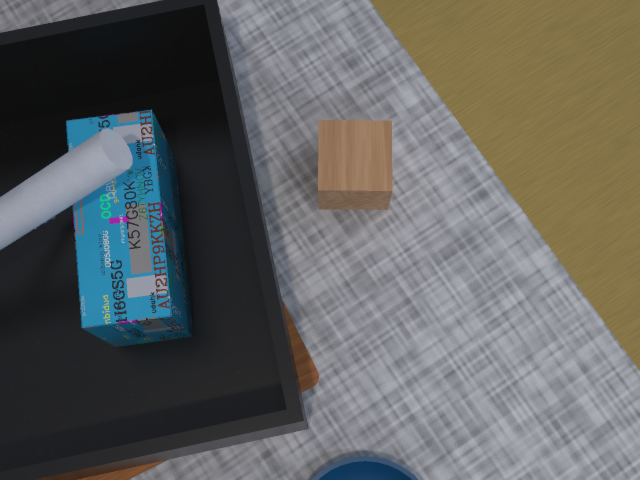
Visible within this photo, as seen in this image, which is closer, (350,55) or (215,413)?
(215,413)

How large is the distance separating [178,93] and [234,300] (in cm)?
15.5

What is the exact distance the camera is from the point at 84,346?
0.658 m

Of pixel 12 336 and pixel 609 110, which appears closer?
pixel 12 336

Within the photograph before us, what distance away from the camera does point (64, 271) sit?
669mm

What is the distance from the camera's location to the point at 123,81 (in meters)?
0.667

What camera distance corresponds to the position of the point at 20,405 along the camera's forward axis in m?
0.650

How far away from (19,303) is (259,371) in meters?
0.170

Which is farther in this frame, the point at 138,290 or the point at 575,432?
the point at 575,432

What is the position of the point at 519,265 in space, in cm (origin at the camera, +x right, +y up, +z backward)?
(13.6, -1.7, -67.1)

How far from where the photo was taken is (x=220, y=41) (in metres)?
0.580

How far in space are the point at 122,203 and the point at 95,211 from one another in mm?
17

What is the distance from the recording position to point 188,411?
0.647m

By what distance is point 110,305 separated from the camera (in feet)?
1.868

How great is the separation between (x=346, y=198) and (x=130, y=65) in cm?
16.7

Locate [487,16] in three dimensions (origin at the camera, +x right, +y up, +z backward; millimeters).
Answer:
(250, 334, -1466)

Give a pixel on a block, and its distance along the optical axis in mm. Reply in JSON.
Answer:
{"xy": [355, 164], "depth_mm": 638}

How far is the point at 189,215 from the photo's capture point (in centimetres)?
67.7
